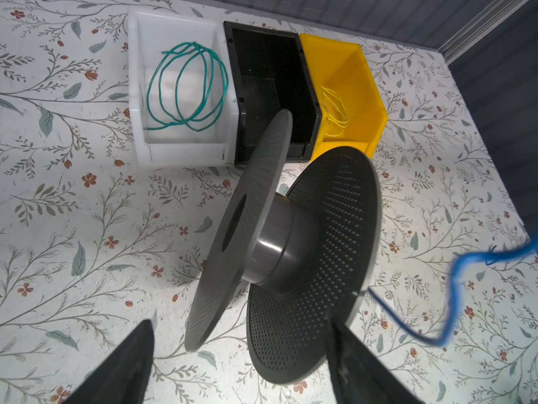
> If the grey spool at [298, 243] is the target, is a rightward correction in the camera view the wrong move?
Options: no | yes
no
> To move the yellow bin at [354, 114] to the centre of the picture, should it be slid left or right?
Options: left | right
left
> Answer true or false: in the wrist camera view, the gripper is to the right of the grey spool.
Options: true | false
false
